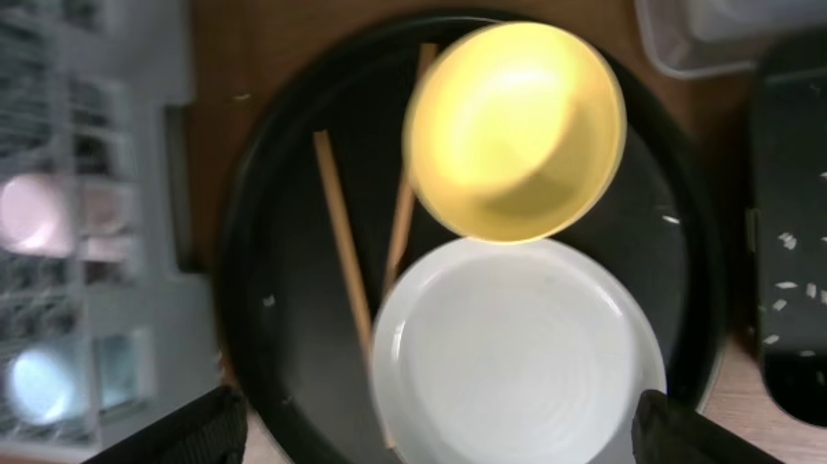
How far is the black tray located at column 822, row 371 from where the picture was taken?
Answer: around 0.238 metres
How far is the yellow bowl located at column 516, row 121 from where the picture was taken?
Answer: around 0.285 metres
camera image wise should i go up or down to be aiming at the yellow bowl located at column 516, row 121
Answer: up
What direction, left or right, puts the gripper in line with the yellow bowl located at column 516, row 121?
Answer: right
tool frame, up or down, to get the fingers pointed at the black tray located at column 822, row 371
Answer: down
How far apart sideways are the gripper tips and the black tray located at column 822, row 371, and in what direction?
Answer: right: 0.206 metres
